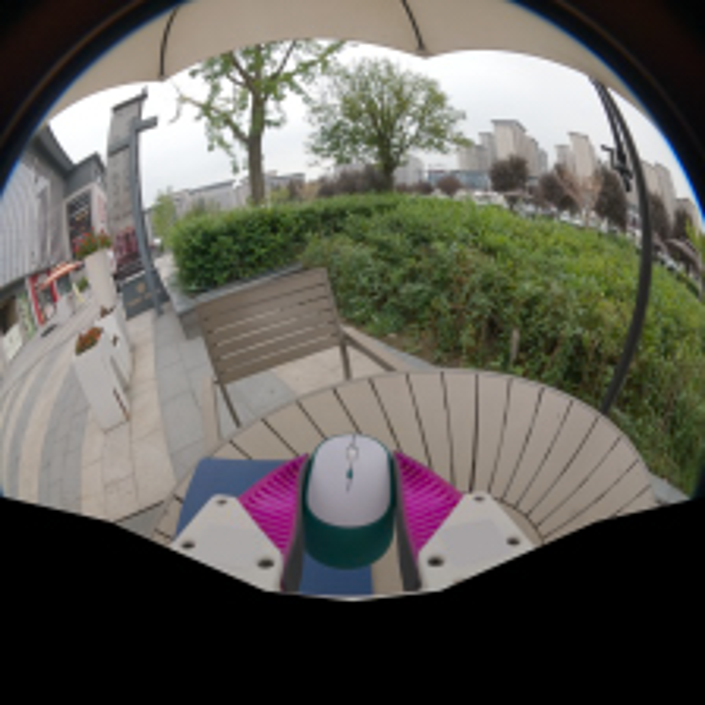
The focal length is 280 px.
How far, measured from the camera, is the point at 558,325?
1.136 m

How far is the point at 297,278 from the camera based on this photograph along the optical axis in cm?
90.8

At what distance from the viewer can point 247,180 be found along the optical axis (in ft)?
13.347

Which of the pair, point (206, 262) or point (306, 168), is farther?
point (306, 168)

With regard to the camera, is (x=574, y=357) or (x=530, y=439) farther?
(x=574, y=357)

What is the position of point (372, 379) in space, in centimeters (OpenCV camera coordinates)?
(3.8, 5.3, 52.4)

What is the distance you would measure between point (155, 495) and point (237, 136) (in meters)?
5.096

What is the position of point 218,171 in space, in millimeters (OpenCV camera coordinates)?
(-2475, -3321, 3799)

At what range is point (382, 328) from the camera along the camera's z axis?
2.173 metres

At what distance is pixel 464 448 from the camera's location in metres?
0.358

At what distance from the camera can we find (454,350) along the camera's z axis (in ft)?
5.782

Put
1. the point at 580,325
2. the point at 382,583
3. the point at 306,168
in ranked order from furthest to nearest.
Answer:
the point at 306,168, the point at 580,325, the point at 382,583

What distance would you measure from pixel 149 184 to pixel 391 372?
5.406 meters

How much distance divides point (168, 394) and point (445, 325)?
206.6 centimetres

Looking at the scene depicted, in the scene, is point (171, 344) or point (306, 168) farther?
point (306, 168)

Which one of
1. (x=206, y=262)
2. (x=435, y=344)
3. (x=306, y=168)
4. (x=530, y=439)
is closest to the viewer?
(x=530, y=439)

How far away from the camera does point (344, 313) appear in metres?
2.364

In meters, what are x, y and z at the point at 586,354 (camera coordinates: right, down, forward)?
(1.211, 0.013, 1.027)

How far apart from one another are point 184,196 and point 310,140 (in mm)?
2619

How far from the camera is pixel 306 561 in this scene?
234 mm

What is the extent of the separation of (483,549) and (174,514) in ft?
1.313

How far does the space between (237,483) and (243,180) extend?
17.623 feet

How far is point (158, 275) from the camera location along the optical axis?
3.752 metres
